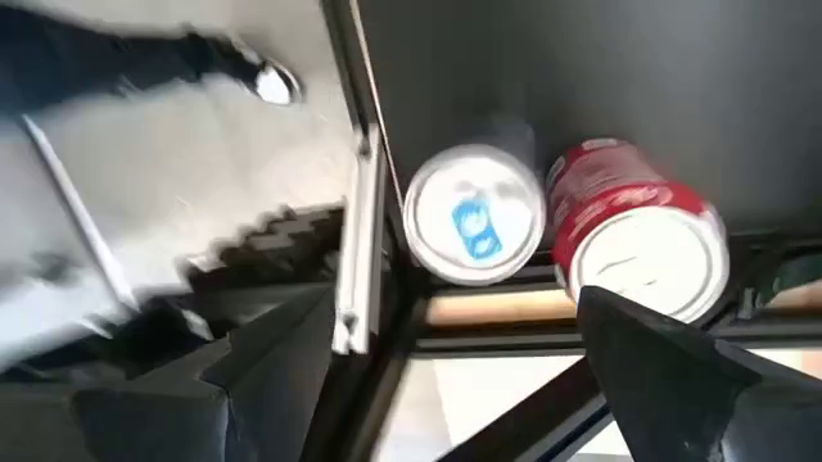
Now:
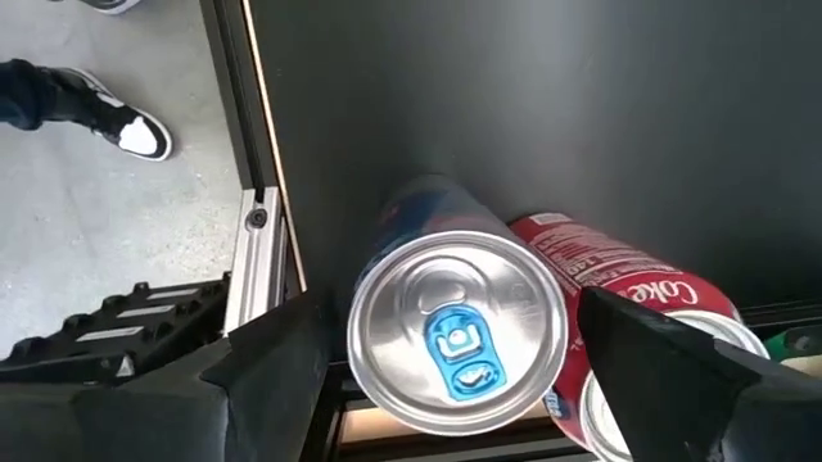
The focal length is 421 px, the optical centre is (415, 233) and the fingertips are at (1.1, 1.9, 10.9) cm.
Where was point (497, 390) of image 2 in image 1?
[499, 257]
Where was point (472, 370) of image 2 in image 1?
[482, 242]
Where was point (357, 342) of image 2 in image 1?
[411, 221]
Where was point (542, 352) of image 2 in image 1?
[530, 233]
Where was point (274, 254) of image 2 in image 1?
[377, 181]
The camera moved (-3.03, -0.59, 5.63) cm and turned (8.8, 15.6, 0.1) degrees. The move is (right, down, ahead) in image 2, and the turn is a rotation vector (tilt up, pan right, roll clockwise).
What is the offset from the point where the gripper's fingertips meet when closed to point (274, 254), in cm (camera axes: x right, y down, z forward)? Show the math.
Same point in image 1: (377, 181)
Lens distortion: small
Corrected for the turn = (377, 181) rotated by (-8.8, -15.6, -0.1) degrees = (256, 245)
Shift in x = 256 - 274 = -18 px
Pixels from centre = 256 - 415 = -159 px
Depth = (focal length × move right - pixels from centre × move ahead) / shift = (421 × (-3.03) - (-159) × 5.63) / (-18) = (-1275.63 - (-895.17)) / (-18) = -380.46 / (-18) = 21.1 cm
Right of the camera = (x - centre x) × depth / focal length = (274 - 415) × 21.1 / 421 = -7.1 cm
Down from the camera = (y - centre y) × depth / focal length = (254 - 233) × 21.1 / 421 = 1.1 cm
Offset = (right, down, depth) - fingertips = (-7.1, 1.1, 21.1) - (1.1, 1.9, 10.9) = (-8.2, -0.8, 10.2) cm
Between the fingers? no
